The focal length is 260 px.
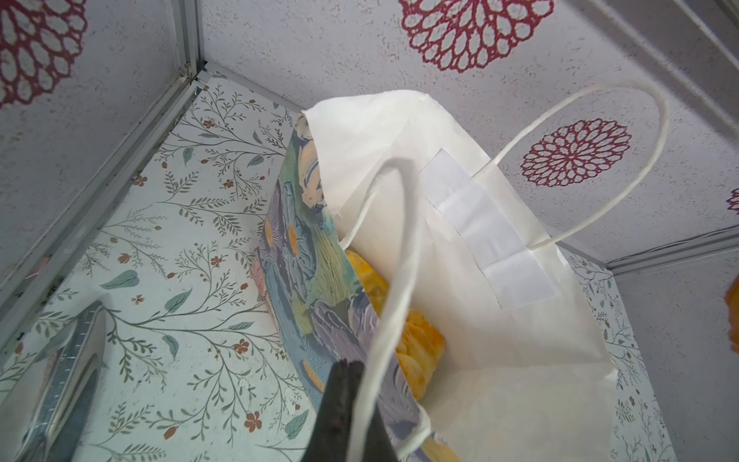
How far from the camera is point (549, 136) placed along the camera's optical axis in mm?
504

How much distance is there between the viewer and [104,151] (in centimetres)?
35.6

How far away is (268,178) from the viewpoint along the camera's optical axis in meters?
0.415

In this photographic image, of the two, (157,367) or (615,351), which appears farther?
(615,351)

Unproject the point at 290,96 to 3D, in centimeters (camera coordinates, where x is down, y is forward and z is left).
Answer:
(-24.3, 50.7, 12.1)

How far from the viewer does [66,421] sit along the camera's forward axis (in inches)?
8.91

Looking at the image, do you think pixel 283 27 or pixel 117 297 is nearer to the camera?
pixel 117 297

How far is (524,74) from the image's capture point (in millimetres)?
423

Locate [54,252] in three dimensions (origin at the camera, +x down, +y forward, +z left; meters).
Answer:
(0.025, 0.292, 0.336)

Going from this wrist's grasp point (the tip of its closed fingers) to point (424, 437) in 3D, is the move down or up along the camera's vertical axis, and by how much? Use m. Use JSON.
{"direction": "down", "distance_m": 0.021}

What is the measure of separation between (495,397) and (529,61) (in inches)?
17.99

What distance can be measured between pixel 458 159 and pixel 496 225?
5.4 centimetres

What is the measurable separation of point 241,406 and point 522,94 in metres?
0.604

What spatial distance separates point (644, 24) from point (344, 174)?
0.478 m

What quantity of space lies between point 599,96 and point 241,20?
23.67 inches

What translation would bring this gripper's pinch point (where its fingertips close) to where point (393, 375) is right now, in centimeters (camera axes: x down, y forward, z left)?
(0.4, 1.0, -1.7)

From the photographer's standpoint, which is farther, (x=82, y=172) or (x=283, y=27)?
(x=283, y=27)

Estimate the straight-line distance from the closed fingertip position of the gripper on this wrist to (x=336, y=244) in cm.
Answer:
5.1

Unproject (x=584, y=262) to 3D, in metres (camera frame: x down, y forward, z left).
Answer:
(0.087, 0.705, -0.635)

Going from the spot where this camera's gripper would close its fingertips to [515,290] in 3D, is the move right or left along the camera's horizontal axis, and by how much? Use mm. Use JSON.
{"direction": "right", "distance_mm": 122}

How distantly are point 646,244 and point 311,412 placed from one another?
95.5 cm

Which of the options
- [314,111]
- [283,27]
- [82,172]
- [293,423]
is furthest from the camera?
[283,27]

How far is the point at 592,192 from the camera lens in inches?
23.58

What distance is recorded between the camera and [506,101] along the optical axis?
462 millimetres

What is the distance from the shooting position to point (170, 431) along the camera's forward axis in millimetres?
258

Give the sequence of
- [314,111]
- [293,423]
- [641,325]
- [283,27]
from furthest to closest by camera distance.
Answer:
[641,325]
[283,27]
[293,423]
[314,111]

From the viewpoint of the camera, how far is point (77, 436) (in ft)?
0.748
